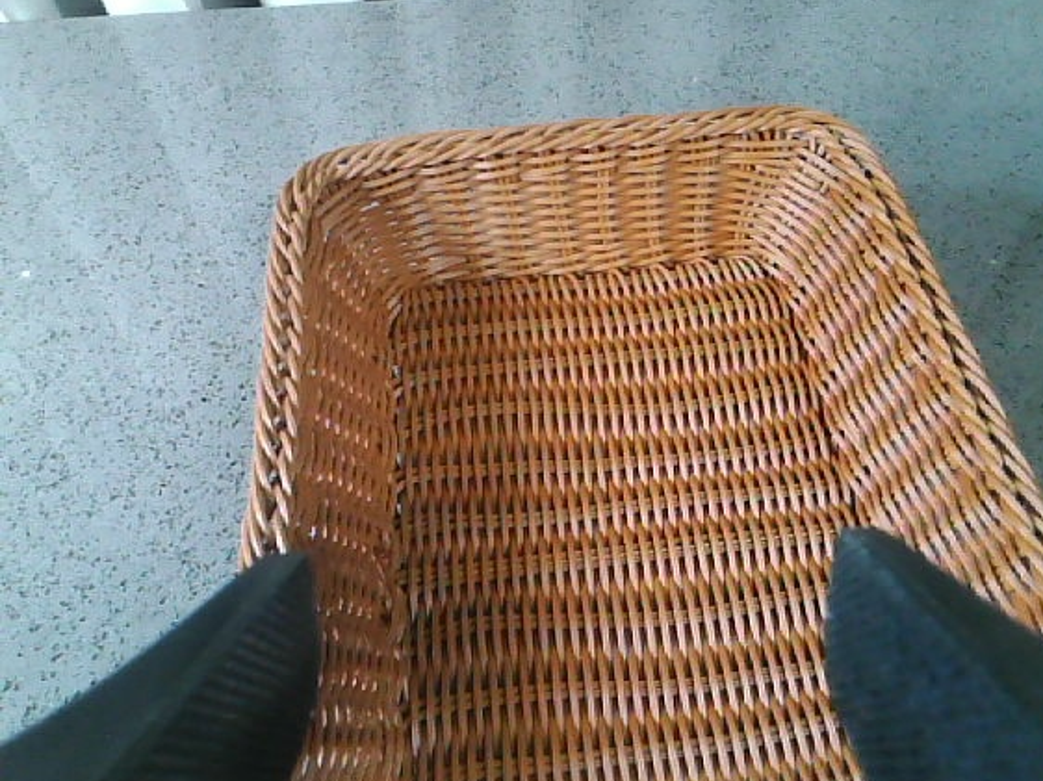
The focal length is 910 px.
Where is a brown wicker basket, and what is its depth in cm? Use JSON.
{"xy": [596, 370], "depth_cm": 37.8}
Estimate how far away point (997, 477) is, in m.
0.289
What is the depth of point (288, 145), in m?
0.471
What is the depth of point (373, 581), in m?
0.310
